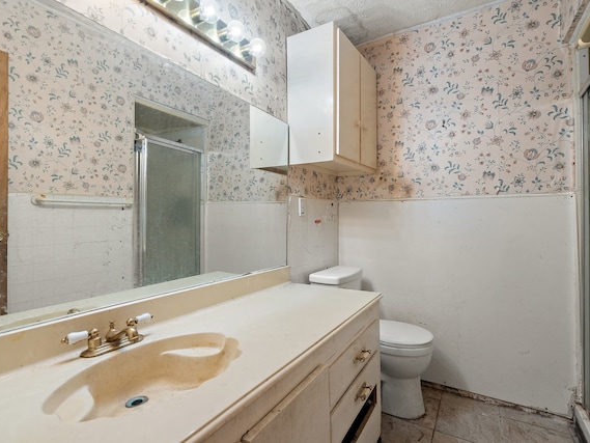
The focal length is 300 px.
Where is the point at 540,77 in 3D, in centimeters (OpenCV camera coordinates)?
(137, -80, 166)

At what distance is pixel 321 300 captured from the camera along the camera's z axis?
1.28 metres

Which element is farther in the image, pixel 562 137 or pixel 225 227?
pixel 562 137

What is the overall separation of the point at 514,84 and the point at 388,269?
52.2 inches

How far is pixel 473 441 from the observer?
1473mm

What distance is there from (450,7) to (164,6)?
5.45 feet

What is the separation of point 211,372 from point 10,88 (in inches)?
35.0

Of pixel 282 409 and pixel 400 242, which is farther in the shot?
pixel 400 242

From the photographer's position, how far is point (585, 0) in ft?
4.07

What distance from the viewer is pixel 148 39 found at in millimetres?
1029

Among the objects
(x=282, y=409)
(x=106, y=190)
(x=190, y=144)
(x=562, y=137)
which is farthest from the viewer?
(x=562, y=137)

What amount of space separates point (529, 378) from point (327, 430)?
150 cm

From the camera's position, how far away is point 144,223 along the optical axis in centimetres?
101

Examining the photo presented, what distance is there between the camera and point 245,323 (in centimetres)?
100

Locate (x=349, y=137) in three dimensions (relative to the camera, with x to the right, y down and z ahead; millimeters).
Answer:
(318, -486, 1714)

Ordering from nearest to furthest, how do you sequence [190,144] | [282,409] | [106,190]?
1. [282,409]
2. [106,190]
3. [190,144]

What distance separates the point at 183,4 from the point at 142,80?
385 millimetres

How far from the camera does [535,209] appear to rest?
1.67 m

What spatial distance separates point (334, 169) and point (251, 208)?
0.73 metres

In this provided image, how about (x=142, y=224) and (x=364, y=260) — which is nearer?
(x=142, y=224)

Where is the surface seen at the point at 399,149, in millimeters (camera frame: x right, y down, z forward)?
(717, -489, 2029)

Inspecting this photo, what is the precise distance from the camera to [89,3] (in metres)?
0.87

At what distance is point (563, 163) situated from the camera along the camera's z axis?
161 centimetres
